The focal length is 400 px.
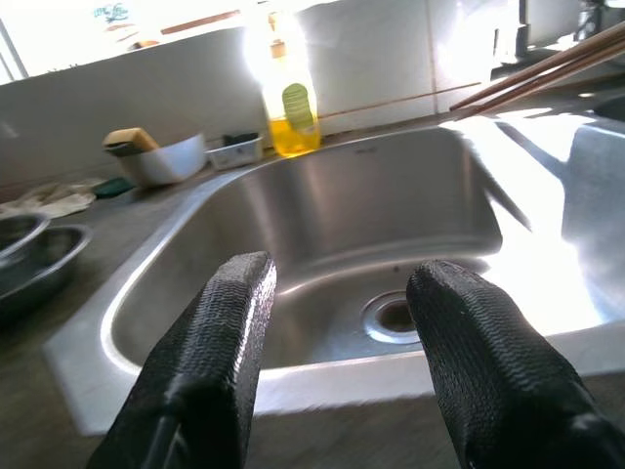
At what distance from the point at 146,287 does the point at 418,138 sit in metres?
0.410

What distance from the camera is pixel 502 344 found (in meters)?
0.062

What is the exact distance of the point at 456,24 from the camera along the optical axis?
55.1 centimetres

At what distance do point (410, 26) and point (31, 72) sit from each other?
0.638 m

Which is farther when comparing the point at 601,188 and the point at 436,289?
the point at 601,188

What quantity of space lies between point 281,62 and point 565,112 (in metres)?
0.363

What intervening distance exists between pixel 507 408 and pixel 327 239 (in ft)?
1.805

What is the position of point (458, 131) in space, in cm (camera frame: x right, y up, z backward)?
(19.3, 13.9, -53.4)

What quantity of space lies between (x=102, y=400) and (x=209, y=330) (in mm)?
161

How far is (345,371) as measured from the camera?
0.168m

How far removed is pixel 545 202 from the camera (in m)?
0.473

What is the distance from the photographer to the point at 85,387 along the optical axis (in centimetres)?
19.9

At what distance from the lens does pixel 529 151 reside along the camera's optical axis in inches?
18.83

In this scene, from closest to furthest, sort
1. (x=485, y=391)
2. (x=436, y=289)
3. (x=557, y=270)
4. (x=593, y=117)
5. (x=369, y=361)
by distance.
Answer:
(x=485, y=391)
(x=436, y=289)
(x=369, y=361)
(x=593, y=117)
(x=557, y=270)

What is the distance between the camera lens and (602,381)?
136 mm

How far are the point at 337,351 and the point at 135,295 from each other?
0.269m

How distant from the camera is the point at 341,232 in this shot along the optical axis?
0.609 metres

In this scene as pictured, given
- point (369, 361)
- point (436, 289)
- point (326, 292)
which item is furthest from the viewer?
point (326, 292)

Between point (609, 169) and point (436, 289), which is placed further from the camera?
point (609, 169)

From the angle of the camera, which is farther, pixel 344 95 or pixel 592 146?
pixel 344 95

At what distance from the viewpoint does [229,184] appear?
0.514m

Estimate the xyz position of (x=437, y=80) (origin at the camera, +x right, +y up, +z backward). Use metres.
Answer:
(0.180, 0.227, -0.583)

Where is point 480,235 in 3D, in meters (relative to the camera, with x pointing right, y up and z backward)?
(0.236, -0.001, -0.564)
